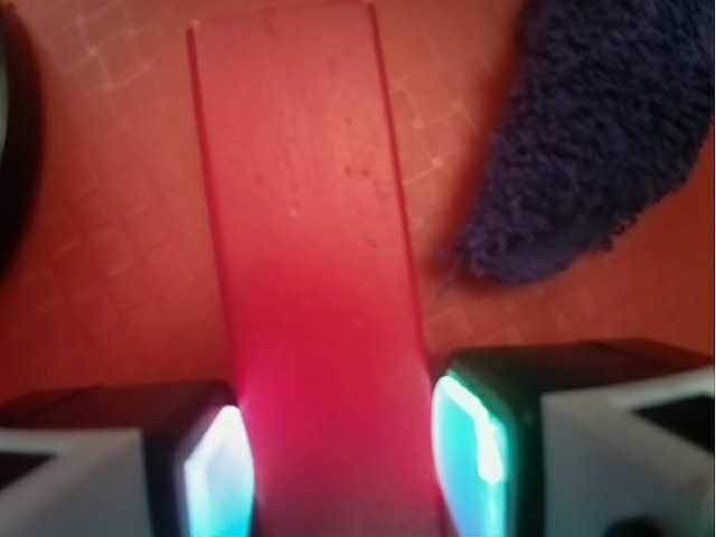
Measured from the camera, the cloth at pixel (x=592, y=145) is two inches away.
